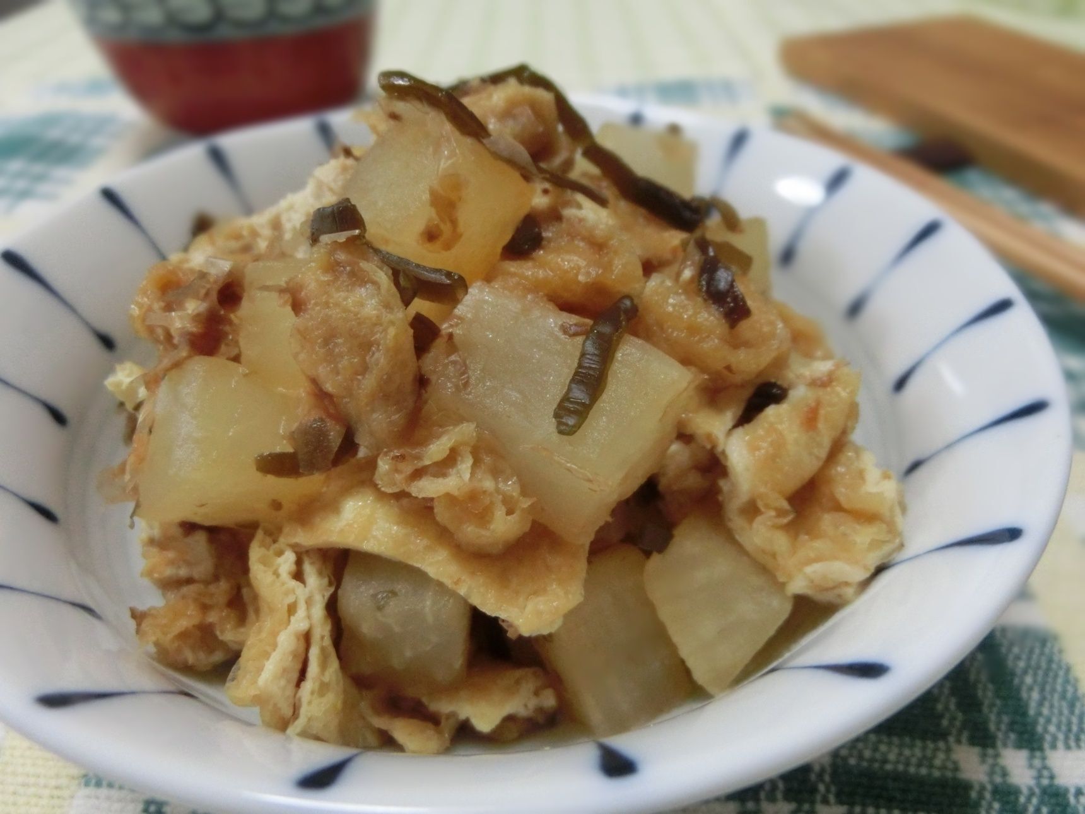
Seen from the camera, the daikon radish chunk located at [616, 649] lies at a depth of 18.3 cm.
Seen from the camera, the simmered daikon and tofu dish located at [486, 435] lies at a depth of 17.6 cm.
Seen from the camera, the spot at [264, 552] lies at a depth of 18.4 cm.
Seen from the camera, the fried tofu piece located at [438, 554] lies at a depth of 17.5 cm.
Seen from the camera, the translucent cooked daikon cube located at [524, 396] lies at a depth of 17.5 cm.
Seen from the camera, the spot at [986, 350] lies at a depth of 20.7 cm.
